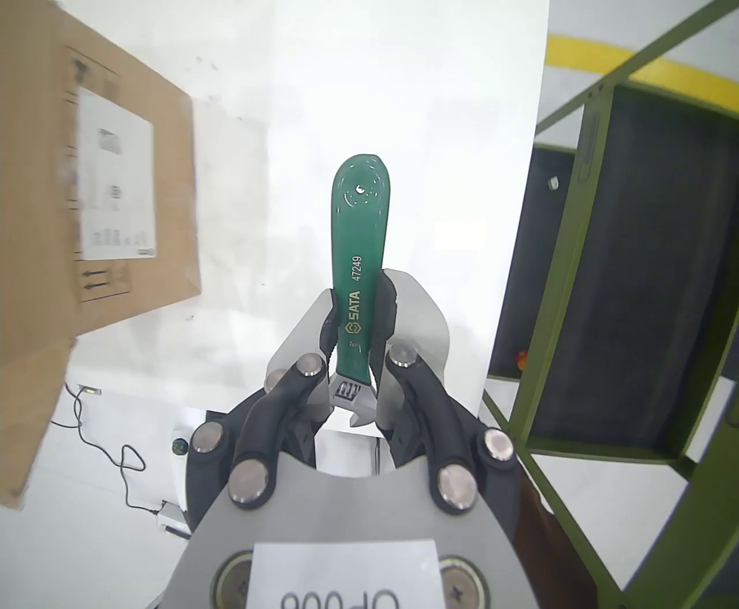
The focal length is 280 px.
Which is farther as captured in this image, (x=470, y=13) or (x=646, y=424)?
(x=646, y=424)

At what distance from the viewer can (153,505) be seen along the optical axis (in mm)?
1222

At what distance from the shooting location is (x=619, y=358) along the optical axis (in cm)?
50.7

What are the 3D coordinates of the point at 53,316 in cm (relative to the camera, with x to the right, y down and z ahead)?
(-22.2, 1.7, 18.7)

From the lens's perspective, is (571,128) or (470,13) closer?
(470,13)

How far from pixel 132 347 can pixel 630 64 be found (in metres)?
0.804

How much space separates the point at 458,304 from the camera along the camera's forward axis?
1.058 ft

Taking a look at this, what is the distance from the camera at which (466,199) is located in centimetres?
29.9

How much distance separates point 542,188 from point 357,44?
2.213 ft

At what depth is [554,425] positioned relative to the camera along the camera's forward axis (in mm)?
548

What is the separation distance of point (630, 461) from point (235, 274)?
80.9 centimetres

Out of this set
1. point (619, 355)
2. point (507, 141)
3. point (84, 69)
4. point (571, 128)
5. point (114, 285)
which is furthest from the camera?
point (571, 128)

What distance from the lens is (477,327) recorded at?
32.6 centimetres

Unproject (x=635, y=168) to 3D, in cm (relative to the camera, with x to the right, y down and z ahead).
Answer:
(48.4, -22.0, 43.8)

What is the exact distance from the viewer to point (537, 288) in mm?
747

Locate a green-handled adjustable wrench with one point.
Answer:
(360, 230)

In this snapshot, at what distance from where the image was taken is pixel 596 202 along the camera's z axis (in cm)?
45.6

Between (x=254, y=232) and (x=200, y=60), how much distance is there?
0.204 meters
